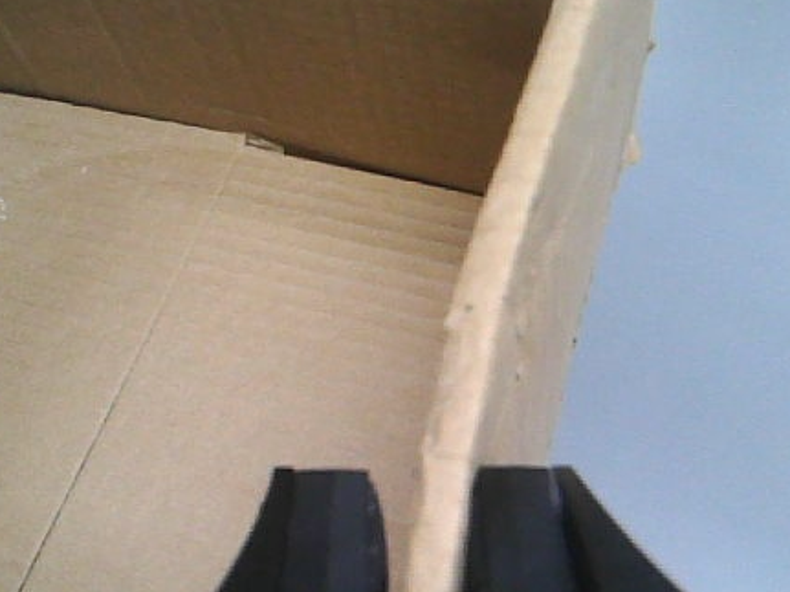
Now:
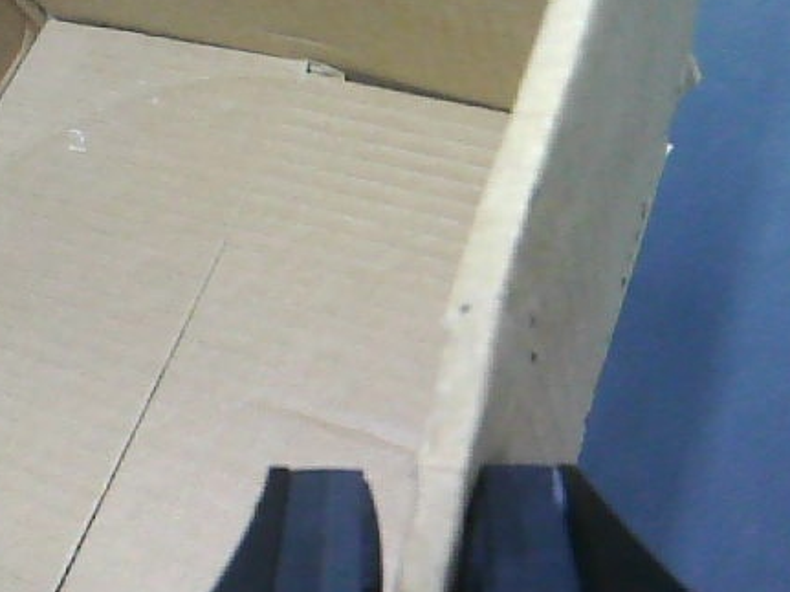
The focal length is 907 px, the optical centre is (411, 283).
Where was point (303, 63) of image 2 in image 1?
[241, 136]
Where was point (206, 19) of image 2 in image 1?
[142, 87]
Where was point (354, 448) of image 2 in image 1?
hidden
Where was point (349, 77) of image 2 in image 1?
[288, 152]
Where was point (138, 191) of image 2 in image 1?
[62, 261]
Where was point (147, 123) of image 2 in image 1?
[74, 191]
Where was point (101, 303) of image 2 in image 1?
[17, 379]
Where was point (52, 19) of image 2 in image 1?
out of view
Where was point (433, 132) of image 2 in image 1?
[376, 206]
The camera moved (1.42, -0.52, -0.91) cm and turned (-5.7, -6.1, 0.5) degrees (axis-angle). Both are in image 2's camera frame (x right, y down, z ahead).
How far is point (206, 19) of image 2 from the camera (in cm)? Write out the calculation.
Match in image 1: (142, 87)
Lens distortion: small
With the camera's turn undone = (142, 87) rotated by (5.7, 6.1, -0.5) degrees = (237, -2)
Disparity in x = 237 - 206 = 31 px
Pixels from centre = 237 - 411 = -174 px
Depth = (focal length * move right - pixels from centre * move ahead) / disparity = (907 * 1.42 - (-174) * (-0.91)) / 31 = (1287.94 - 158.34) / 31 = 1129.6 / 31 = 36.4 cm
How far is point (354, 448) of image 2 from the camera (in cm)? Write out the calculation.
Match in image 1: hidden, so can't triangulate
Depth by eye ≈ 29.1 cm
